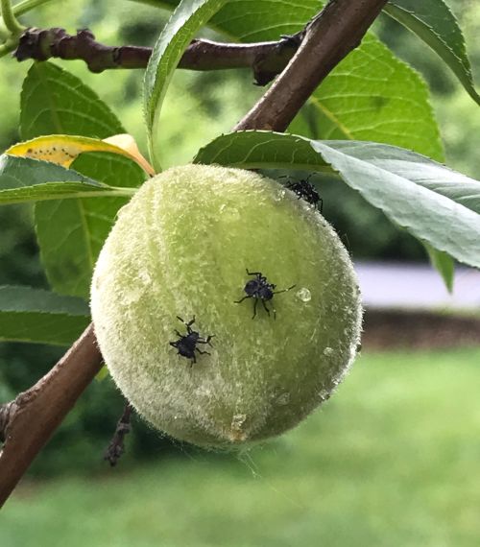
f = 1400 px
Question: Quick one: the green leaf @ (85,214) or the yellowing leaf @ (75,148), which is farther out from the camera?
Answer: the green leaf

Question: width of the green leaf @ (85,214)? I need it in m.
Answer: about 0.020 metres

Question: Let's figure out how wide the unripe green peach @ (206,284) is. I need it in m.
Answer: about 0.042 metres

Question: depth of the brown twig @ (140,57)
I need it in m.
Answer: about 0.269 metres

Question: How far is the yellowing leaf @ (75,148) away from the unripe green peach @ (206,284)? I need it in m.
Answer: about 0.049 metres

